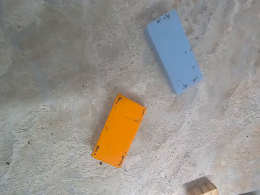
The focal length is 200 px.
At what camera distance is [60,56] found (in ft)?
0.600

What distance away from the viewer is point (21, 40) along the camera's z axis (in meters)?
0.180

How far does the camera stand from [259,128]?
0.654 ft

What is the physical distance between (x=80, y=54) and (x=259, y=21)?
0.176 m

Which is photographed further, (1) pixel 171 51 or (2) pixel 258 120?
(2) pixel 258 120

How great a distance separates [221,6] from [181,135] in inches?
4.76

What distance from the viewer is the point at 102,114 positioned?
0.613ft

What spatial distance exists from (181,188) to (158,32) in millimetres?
147

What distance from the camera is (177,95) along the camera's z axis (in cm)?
19.2

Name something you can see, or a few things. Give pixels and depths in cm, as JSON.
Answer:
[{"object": "orange bar", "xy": [118, 130], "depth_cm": 17.4}]

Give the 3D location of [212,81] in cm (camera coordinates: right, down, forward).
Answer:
(8.4, -1.4, 19.4)

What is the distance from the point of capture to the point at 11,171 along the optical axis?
182mm

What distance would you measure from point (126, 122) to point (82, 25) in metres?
0.086

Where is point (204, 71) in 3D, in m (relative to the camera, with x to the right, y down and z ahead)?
(0.075, -0.023, 0.193)

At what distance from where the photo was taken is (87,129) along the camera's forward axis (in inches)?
7.34

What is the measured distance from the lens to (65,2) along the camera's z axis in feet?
0.598
